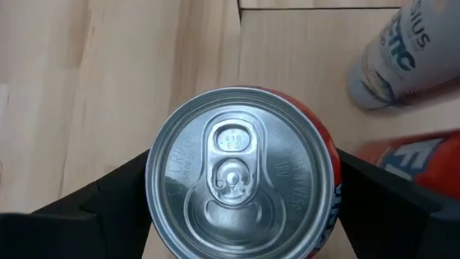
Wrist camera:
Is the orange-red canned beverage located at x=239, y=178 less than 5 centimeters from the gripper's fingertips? Yes
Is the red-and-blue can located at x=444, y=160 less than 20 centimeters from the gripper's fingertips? Yes
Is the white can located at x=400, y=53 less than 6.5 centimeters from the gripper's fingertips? No
